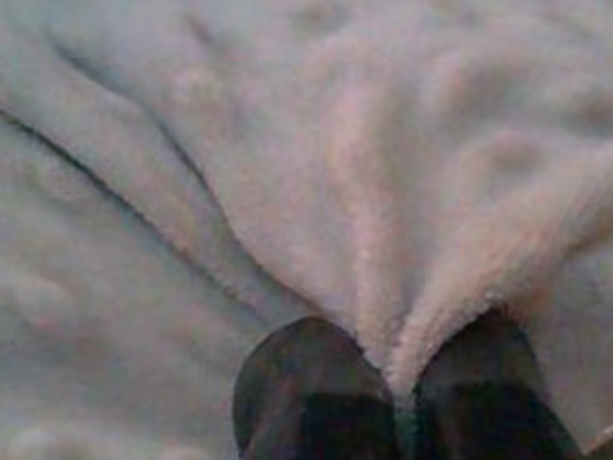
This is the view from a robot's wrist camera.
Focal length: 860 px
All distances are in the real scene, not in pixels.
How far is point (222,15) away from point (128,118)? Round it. 2 cm.
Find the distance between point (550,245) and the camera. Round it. 9 cm.
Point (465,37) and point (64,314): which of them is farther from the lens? Point (465,37).
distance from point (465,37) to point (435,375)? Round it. 6 cm.
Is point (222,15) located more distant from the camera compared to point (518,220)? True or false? True.
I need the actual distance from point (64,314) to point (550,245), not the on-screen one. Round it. 6 cm.
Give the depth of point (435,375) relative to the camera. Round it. 8 cm.
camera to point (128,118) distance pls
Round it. 11 cm.
